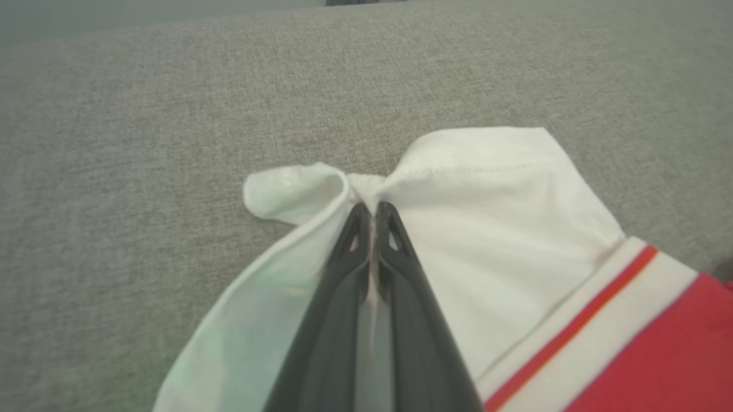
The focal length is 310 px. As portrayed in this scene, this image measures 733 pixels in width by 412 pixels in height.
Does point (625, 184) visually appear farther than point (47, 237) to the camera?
Yes

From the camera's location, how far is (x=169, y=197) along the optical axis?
0.091 meters

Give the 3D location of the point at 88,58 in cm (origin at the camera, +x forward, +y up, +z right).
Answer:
(11.3, 5.9, -11.1)

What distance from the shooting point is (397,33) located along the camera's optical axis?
0.465 feet

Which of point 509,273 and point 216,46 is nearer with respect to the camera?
point 509,273

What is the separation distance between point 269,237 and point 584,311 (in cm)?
9.9

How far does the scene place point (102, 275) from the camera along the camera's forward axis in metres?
0.080

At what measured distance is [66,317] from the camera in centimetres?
7.5

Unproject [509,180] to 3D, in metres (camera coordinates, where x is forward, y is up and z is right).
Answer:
(0.105, 0.009, 0.049)

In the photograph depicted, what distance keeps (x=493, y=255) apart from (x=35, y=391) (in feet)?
0.418

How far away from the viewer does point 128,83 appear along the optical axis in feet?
0.356

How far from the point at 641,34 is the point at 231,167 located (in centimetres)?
24.3

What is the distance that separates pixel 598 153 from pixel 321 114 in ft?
0.371

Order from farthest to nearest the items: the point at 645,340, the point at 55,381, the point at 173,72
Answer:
the point at 173,72 > the point at 645,340 > the point at 55,381

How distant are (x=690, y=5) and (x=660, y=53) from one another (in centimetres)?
10.6

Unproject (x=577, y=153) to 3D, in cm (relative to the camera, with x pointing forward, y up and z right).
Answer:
(12.1, 2.1, 8.5)

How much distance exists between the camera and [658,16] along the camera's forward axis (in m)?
0.191

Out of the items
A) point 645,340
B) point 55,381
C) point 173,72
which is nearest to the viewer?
point 55,381

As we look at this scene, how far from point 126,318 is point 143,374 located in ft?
0.048

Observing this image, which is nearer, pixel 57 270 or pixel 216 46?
pixel 57 270

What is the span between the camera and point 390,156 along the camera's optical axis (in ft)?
0.354

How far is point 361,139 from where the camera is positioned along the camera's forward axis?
0.359 feet

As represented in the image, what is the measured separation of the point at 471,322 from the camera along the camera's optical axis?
8.8 centimetres
